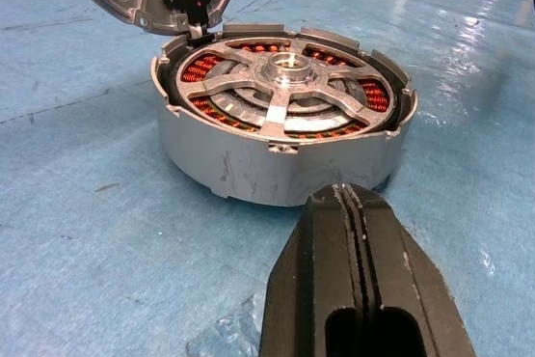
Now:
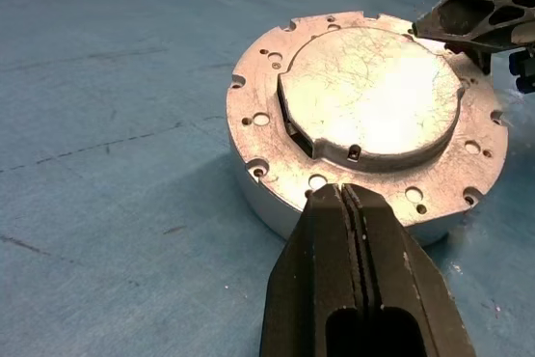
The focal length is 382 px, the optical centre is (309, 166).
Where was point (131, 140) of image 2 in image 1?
[57, 109]
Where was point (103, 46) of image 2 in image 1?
[20, 18]
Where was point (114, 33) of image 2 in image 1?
[31, 4]
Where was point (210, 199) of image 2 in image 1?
[142, 157]
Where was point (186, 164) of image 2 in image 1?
[116, 127]
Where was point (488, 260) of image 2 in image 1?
[410, 189]
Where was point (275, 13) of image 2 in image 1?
out of view
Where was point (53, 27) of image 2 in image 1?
out of view
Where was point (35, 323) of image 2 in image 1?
out of view
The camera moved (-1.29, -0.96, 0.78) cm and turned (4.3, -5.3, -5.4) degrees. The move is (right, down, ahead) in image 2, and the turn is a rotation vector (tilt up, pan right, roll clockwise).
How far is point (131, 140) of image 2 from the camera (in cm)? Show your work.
Match in image 1: (57, 109)
Lens distortion: small
Corrected for the turn = (57, 109) rotated by (-4.3, 5.3, 5.4) degrees = (112, 120)
Disparity in y = 120 − 140 = -20 px
Pixels from centre = 120 − 166 = -46 px
Depth = (focal length × move down − pixels from centre × move ahead) ÷ disparity = (382 × (-0.96) − (-46) × 0.78) ÷ (-20) = (-366.72 − (-35.88)) ÷ (-20) = -330.84 ÷ (-20) = 16.5 cm
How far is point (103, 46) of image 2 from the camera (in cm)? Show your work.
Match in image 1: (20, 18)
Lens distortion: too large to triangulate
Depth ≈ 22.8 cm
